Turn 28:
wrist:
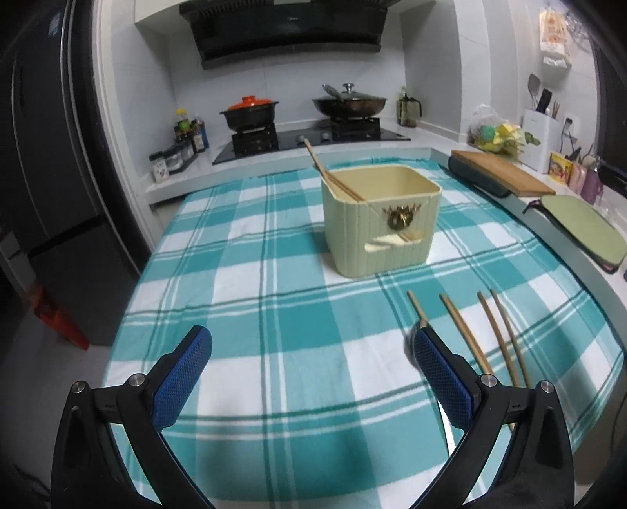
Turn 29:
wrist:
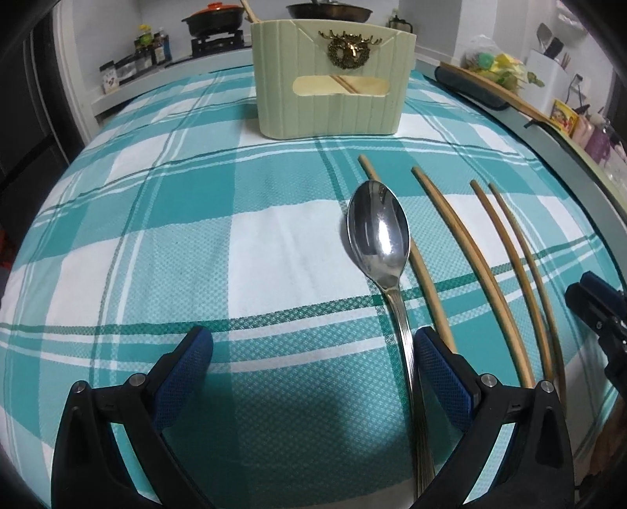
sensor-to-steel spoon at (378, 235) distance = 127 mm
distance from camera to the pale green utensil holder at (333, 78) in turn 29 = 175 mm
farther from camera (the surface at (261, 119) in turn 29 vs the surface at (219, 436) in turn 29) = the surface at (261, 119) in turn 29
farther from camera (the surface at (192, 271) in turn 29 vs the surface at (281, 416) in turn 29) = the surface at (192, 271) in turn 29
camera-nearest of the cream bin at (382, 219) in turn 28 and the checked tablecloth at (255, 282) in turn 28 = the cream bin
